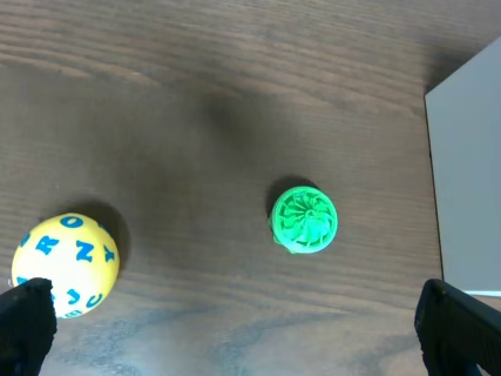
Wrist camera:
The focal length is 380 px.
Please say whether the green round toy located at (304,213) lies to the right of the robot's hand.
yes

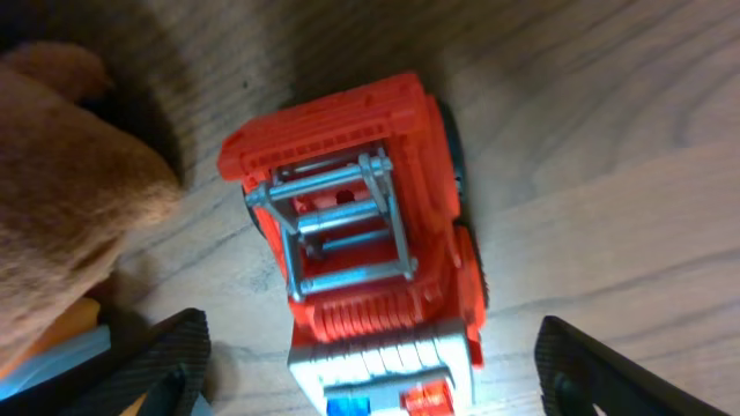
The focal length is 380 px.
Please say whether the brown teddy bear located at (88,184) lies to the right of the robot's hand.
no

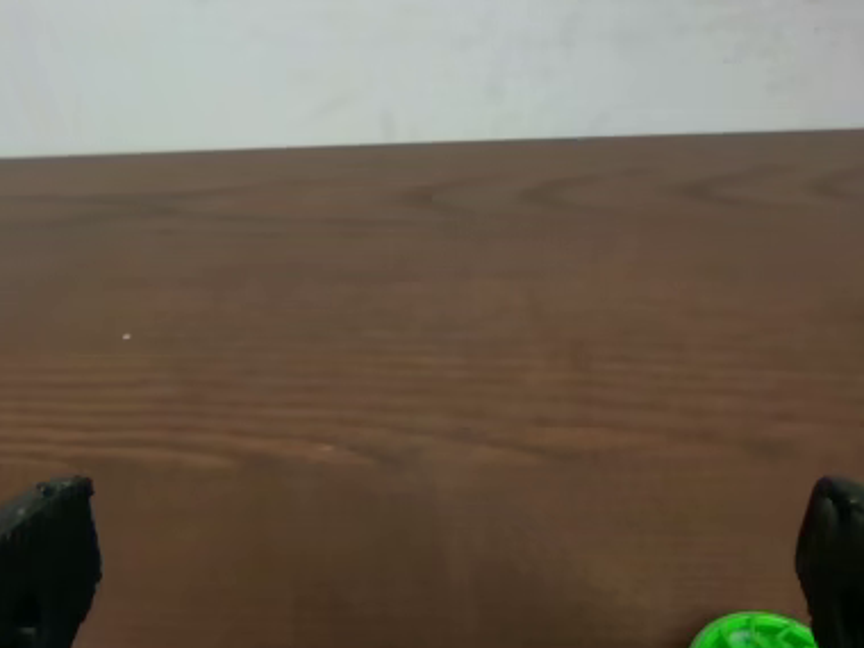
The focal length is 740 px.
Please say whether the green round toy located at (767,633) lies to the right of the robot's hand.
yes

